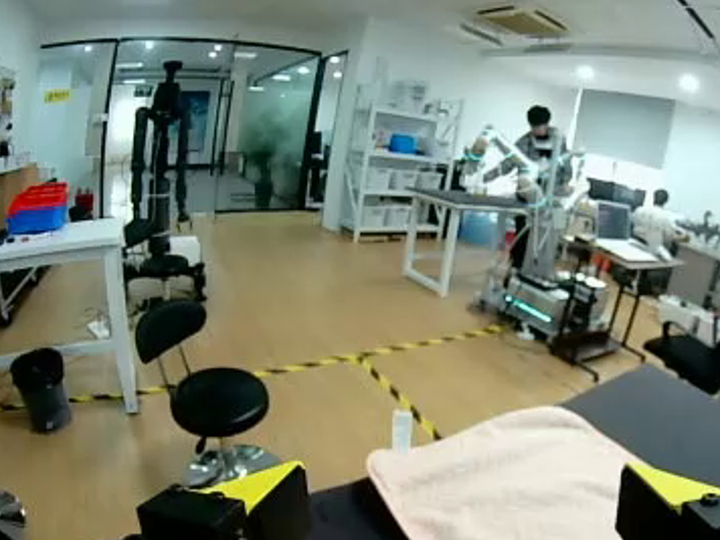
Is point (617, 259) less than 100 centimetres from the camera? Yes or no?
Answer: no
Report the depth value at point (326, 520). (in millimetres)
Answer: 355 millimetres
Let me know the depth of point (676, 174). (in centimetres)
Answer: 328.6 centimetres
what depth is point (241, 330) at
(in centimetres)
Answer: 220.0 centimetres
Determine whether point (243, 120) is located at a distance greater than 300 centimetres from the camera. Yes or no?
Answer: yes
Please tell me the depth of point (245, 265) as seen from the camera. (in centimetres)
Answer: 311.0 centimetres
